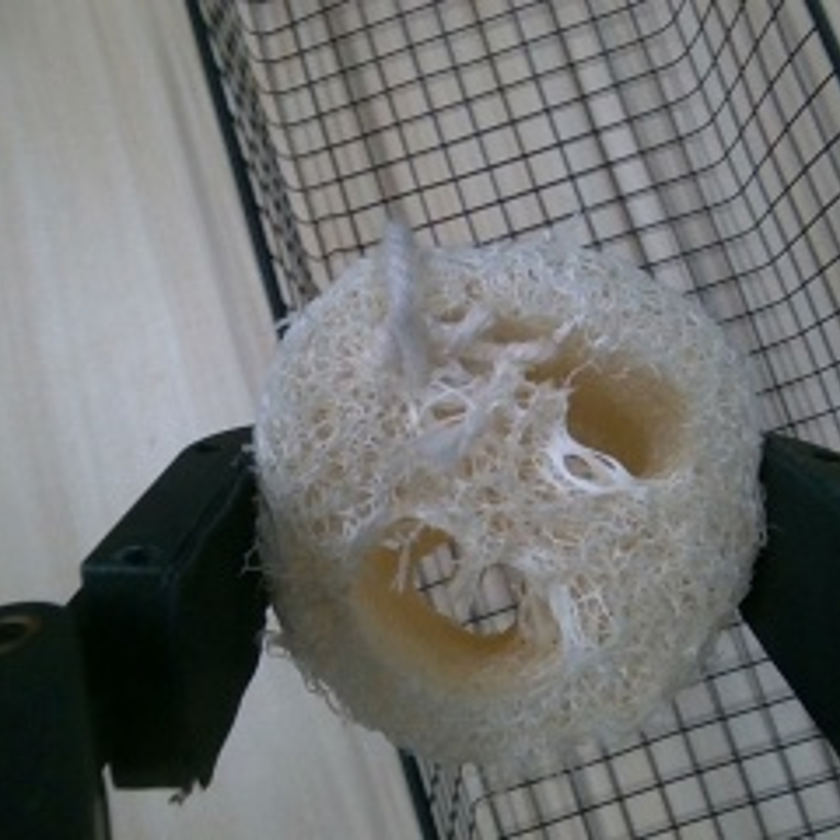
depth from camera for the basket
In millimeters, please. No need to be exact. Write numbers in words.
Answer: Two hundred sixty-two millimetres.
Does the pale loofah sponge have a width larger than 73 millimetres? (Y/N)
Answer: N.
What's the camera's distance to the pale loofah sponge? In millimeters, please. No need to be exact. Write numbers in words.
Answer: Seventy-three millimetres.
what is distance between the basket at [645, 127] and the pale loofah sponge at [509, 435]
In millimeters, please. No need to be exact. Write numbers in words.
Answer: Two hundred twenty-five millimetres.
